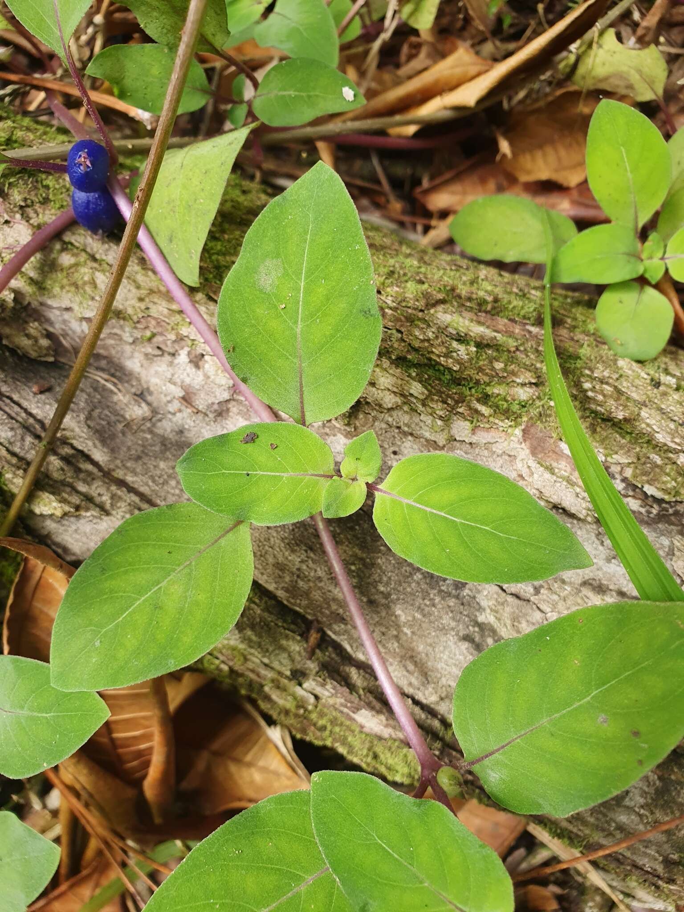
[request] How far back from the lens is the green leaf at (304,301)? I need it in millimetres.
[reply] about 163mm
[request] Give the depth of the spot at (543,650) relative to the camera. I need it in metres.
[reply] about 0.150m
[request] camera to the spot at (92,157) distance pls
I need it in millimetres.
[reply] about 176mm
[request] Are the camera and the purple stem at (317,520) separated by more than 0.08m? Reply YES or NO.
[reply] YES
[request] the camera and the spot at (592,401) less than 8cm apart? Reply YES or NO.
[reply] NO
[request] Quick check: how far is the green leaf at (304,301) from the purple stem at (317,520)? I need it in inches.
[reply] about 1.6in
